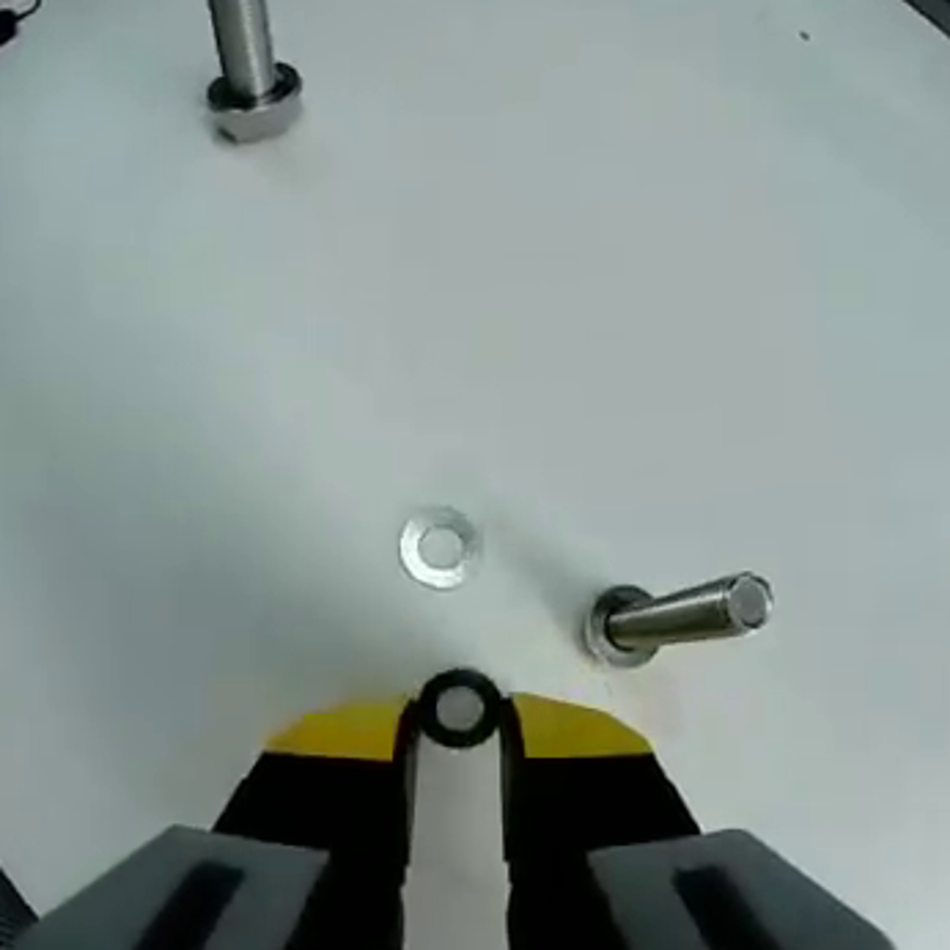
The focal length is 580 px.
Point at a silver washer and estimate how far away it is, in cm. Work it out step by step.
Pixel: (418, 553)
Endpoints: (399, 549), (479, 549)
Size in the image = 479 − 399 = 80 px
Physical size ≈ 1.9 cm
Distance = focal length × physical size ÷ size in the image = 580 × 1.9 ÷ 80 = 13.8 cm
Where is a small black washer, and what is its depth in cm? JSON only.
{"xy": [457, 682], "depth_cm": 12.3}
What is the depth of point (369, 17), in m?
0.23
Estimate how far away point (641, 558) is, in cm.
13.7
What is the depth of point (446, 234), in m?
0.17
